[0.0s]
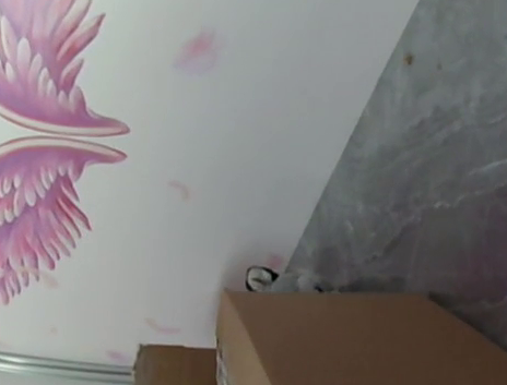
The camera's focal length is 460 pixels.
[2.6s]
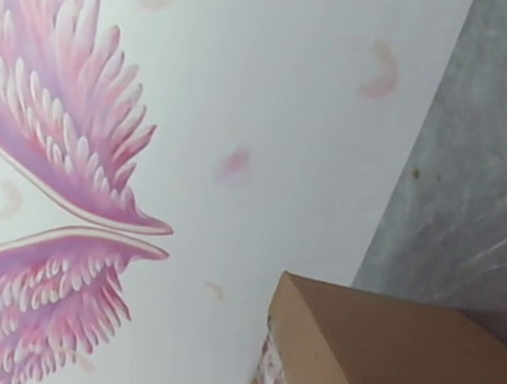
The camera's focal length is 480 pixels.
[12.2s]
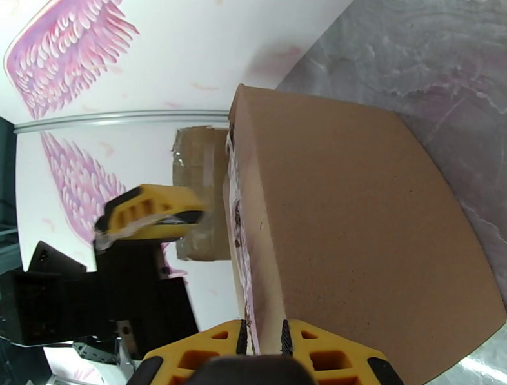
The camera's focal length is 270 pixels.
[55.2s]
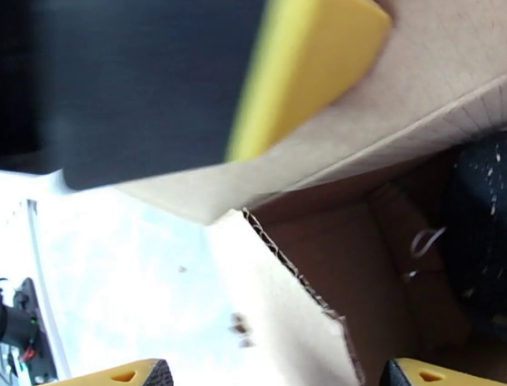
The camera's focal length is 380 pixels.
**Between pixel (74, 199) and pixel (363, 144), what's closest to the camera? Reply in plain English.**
Pixel (363, 144) is closest.

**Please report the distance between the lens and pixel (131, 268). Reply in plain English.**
Approximately 44.7 centimeters.

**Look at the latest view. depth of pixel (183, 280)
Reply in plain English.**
Approximately 40.2 centimeters.

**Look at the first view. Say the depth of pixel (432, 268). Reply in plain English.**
The depth is 35.4 centimeters.

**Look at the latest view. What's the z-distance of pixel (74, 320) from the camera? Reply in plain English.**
46.0 centimeters, roughly.

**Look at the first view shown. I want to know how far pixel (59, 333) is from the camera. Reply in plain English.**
It's 82.9 centimeters away.

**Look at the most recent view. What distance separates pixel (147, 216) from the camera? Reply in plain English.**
It's about 47.4 centimeters away.

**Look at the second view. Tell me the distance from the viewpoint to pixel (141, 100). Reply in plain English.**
55.0 centimeters, roughly.

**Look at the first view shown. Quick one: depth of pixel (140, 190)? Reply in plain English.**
59.6 centimeters.

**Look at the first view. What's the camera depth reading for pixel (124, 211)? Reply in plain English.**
I'd estimate 62.2 centimeters.

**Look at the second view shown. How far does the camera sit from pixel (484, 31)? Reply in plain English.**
It's 43.1 centimeters away.

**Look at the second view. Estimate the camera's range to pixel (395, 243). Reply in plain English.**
I'd say 55.4 centimeters.

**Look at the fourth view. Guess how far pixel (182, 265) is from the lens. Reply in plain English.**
About 41.3 centimeters from the camera.

